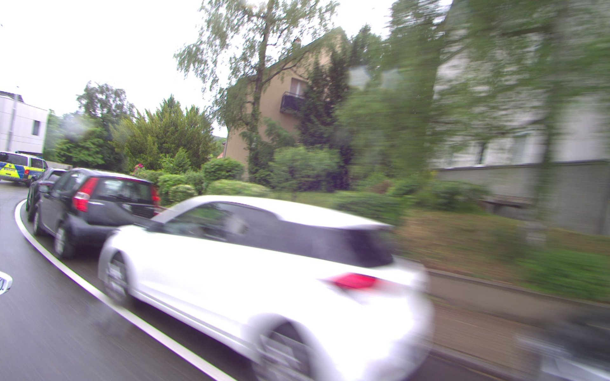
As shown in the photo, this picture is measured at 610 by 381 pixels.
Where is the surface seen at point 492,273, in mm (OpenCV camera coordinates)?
(3098, 1192, 5228)

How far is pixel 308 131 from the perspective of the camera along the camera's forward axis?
1837 centimetres

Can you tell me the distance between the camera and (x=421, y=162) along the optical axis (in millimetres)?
5977

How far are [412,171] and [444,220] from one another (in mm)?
2472

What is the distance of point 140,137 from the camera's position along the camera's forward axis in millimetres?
23681

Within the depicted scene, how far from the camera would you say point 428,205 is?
894 cm

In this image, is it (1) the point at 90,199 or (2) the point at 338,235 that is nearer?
(2) the point at 338,235

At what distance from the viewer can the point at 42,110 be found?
132 feet

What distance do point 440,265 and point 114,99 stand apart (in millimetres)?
63025

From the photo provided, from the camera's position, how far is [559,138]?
17.4ft

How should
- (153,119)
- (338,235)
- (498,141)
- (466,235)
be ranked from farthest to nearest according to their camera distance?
(153,119) > (466,235) > (498,141) > (338,235)

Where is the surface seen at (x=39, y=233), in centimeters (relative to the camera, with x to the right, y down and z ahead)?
(-585, 73, 686)

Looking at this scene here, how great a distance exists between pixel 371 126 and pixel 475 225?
3765 millimetres

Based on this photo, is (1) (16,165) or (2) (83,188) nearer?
(2) (83,188)

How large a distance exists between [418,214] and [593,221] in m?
4.25

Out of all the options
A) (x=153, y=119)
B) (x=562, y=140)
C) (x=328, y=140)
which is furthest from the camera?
(x=153, y=119)

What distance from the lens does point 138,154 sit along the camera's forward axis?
81.6 feet

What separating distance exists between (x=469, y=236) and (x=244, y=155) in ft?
56.1

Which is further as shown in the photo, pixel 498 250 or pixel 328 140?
pixel 328 140

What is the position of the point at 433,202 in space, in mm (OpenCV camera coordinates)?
(3602, 83, 8873)

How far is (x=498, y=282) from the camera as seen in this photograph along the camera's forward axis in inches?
194

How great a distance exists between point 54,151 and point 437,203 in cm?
5205

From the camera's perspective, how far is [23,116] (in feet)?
123
